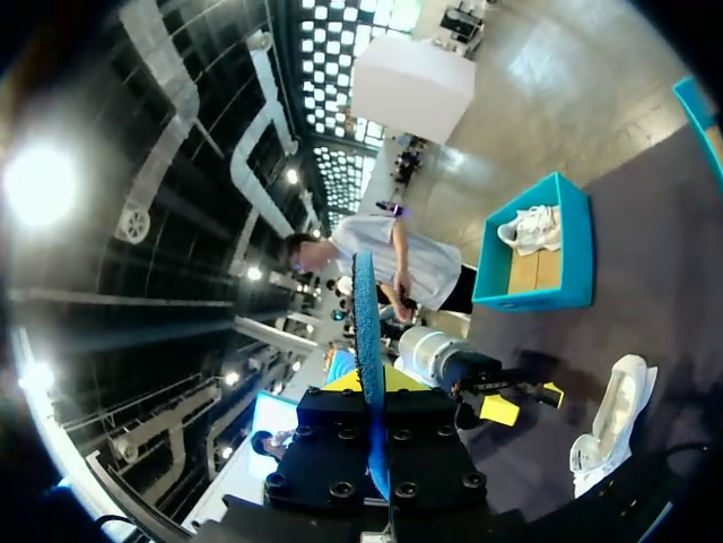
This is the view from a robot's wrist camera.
Prompt: Is the distance from the camera to the surface at <340, 123> greater than the distance to the surface at <184, 208>?
Response: yes

Prompt: Tell me the distance from the viewpoint to the surface at <304, 301>.
Response: 7.00 meters

Prompt: What depth would a depth sensor at the camera report for the surface at <226, 310>?
Response: 5.03 meters

Prompt: Judging from the image, how far is the surface at <340, 123> from the surface at <362, 397>?
Response: 7.44 meters

Prompt: From the surface at <304, 301>, how far is the surface at <184, 208>?
Response: 4.51 meters

